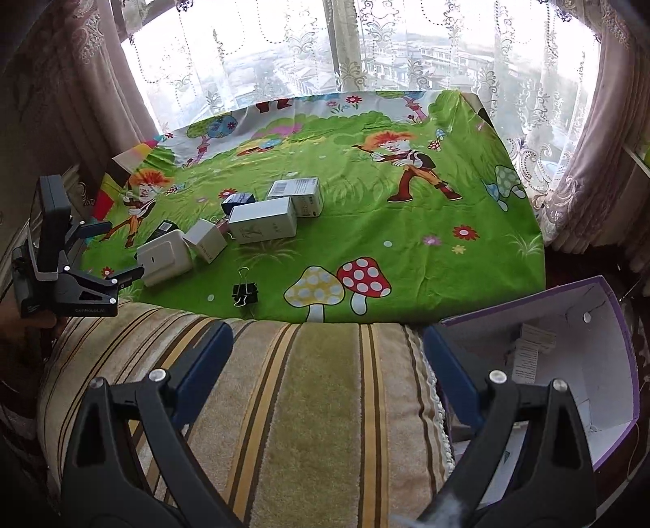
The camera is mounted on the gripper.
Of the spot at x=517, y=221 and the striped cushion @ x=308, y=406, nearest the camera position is the striped cushion @ x=308, y=406.
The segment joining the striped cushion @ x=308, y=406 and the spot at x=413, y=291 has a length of 16.8cm.
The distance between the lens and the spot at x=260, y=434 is 11.0cm.
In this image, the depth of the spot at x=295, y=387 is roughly 14.2cm.
